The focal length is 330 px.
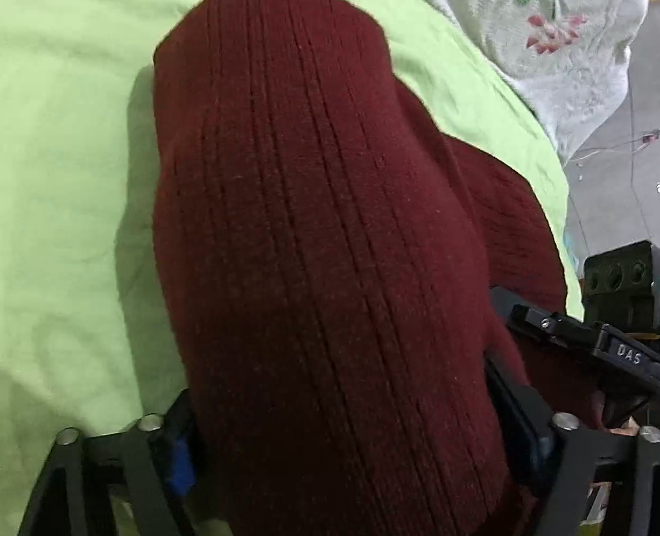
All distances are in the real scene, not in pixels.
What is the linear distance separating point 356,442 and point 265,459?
23 millimetres

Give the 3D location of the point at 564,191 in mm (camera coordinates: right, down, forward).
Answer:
(497, -165, 569)

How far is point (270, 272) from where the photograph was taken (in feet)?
0.233

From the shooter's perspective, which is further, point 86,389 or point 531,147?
point 531,147

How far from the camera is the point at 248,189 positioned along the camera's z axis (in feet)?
0.243

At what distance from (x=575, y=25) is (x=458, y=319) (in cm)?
59.0

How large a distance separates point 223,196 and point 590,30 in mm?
646

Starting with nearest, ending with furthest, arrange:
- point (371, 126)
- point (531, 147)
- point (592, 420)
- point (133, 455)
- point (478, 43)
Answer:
point (133, 455) < point (371, 126) < point (592, 420) < point (478, 43) < point (531, 147)

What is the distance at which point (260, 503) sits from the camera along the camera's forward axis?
66mm

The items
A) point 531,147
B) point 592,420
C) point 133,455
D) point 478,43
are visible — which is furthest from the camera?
point 531,147

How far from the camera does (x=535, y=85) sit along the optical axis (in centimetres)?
43.5

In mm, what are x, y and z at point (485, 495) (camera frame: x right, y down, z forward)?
(36, 55, 59)

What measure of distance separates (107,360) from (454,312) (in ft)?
0.336

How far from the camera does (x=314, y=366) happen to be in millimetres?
67

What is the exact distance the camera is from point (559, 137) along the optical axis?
0.568 meters

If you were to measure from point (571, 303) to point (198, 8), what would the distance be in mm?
597

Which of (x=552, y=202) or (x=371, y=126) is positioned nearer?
(x=371, y=126)

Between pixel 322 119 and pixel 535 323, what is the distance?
154mm

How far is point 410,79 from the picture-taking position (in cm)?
21.8

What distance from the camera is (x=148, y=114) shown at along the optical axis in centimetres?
10.7

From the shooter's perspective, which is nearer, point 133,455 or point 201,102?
point 133,455

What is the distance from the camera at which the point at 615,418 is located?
150 mm

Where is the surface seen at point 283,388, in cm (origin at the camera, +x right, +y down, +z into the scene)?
(-1.0, 2.6, 6.8)
